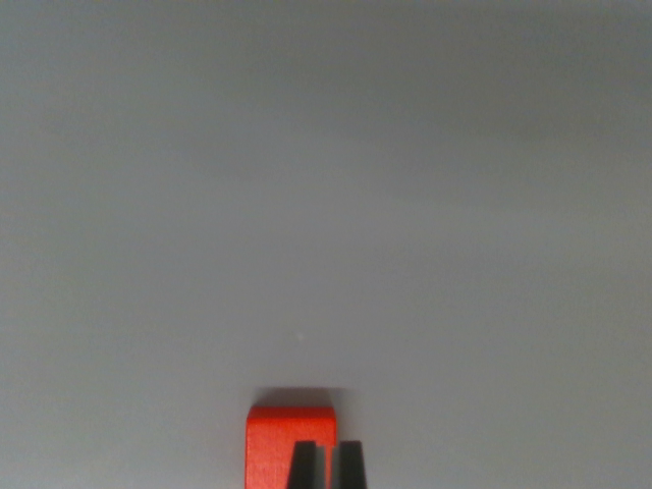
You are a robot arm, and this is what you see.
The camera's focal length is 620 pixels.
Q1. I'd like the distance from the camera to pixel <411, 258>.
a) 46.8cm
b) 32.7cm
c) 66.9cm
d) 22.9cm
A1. b

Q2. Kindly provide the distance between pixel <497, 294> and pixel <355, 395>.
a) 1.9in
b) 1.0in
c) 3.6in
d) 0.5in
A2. c

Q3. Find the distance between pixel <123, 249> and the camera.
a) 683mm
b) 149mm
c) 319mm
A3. c

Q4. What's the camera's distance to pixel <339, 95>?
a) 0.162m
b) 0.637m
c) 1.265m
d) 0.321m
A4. d

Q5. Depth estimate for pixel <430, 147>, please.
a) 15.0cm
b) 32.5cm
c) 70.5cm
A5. b

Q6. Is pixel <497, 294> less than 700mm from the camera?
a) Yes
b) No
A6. a

